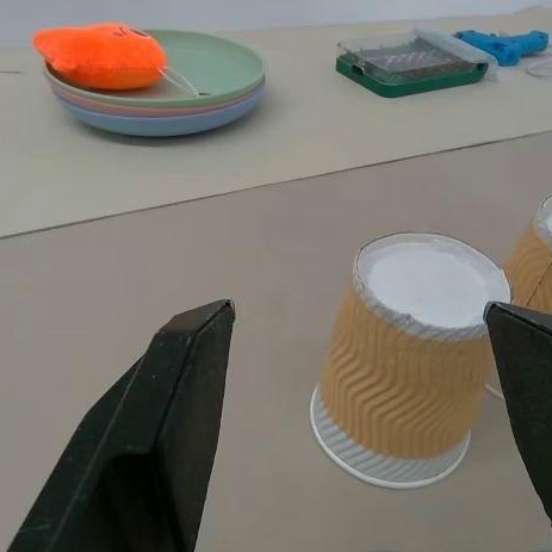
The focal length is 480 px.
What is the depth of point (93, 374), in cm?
22.3
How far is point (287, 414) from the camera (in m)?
0.215
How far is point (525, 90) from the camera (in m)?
0.572
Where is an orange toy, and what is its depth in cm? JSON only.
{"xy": [100, 56], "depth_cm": 38.9}
